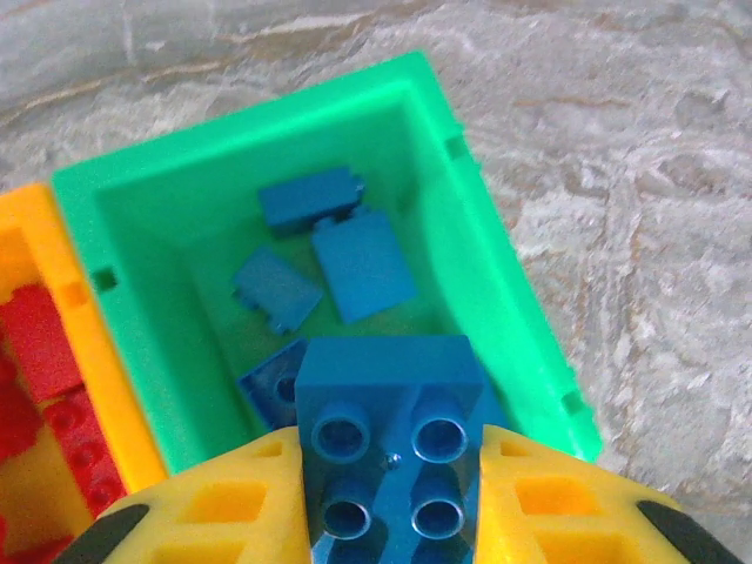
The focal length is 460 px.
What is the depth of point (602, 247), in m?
0.235
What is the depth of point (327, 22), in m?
0.228
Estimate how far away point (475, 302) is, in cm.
17.1
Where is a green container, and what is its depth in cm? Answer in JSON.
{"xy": [162, 212], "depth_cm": 16.2}
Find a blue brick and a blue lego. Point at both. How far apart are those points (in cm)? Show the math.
Blue brick: pixel (294, 205), depth ≈ 18.3 cm
Blue lego: pixel (267, 282), depth ≈ 17.8 cm
Difference in the image plane ≈ 3.2 cm
Depth difference = 18.3 − 17.8 = 0.5 cm
Straight-line distance = √(difference in the image plane² + depth difference²) = √(3.2² + 0.5²) = 3.2 cm
